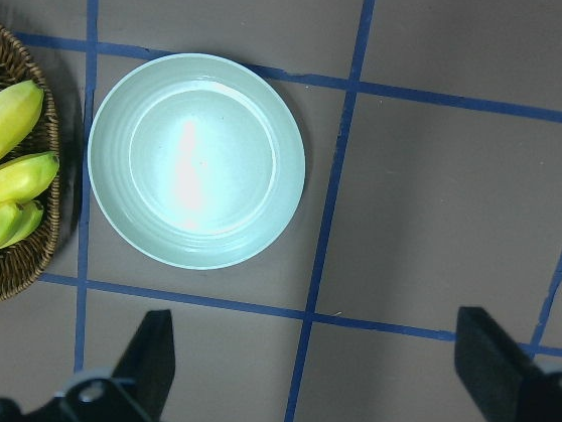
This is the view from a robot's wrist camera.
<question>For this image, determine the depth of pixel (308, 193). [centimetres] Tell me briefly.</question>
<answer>The image puts pixel (308, 193) at a depth of 46 cm.</answer>
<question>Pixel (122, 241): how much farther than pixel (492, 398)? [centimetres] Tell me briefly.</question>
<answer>The range offset of pixel (122, 241) beyond pixel (492, 398) is 35 cm.</answer>
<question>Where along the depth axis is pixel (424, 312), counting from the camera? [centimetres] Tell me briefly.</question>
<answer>The distance between the lens and pixel (424, 312) is 49 cm.</answer>
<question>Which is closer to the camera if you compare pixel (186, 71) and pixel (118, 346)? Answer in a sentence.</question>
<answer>Looking at pixel (186, 71) and pixel (118, 346), what sits nearer the lens is pixel (186, 71).</answer>
